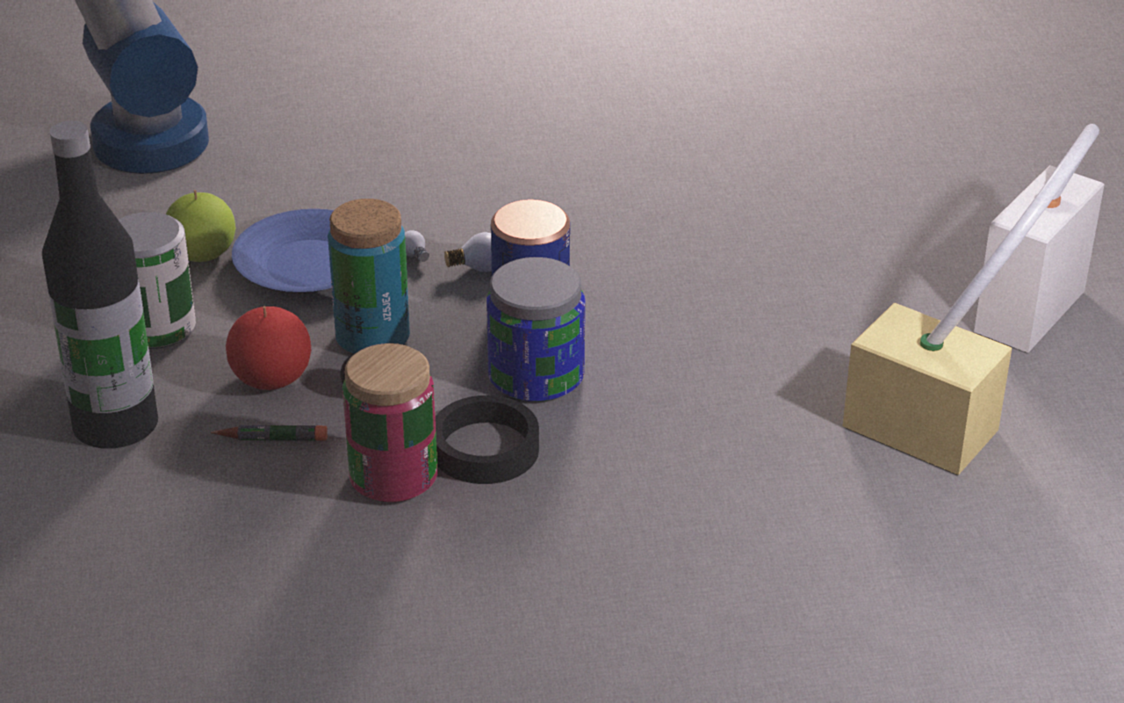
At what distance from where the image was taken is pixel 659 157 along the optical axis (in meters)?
2.221

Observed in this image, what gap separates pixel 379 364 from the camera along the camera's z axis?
1722 millimetres

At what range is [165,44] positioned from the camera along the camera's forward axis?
83.55 inches

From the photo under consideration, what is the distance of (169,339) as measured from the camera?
6.349 ft

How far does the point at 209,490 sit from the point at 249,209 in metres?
0.448

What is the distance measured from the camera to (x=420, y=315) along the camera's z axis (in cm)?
198.5

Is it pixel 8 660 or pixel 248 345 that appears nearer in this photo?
pixel 8 660

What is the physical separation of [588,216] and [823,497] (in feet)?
1.591

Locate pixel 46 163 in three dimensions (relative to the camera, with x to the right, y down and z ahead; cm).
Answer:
(-55.1, -20.0, 220.8)

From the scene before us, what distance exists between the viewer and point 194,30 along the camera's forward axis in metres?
2.453

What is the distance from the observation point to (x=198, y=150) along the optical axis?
2210mm

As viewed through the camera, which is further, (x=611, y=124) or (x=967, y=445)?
(x=611, y=124)

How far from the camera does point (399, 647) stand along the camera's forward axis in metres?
1.624

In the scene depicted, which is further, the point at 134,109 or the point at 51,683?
the point at 134,109

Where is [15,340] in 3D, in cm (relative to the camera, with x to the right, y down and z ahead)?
(-51.6, -1.0, 195.1)

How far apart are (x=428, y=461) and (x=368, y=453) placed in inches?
2.19

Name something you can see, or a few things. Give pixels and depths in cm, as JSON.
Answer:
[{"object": "bulb", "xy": [472, 254], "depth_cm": 202.1}, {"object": "marker", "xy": [276, 432], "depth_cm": 182.2}]

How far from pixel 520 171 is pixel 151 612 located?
2.399ft
